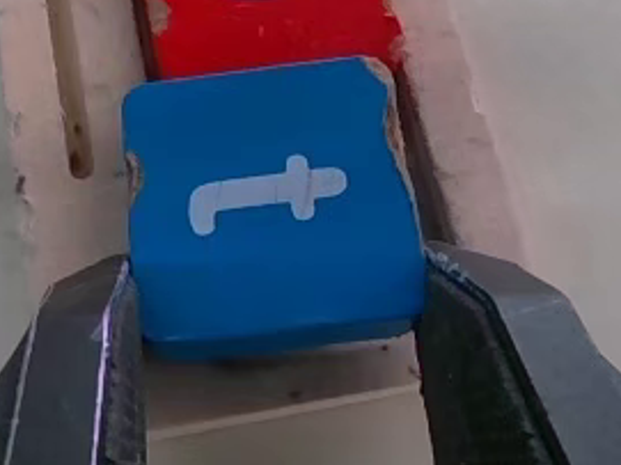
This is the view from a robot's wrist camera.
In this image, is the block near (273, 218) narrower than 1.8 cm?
no
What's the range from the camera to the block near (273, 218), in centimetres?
9.5 cm
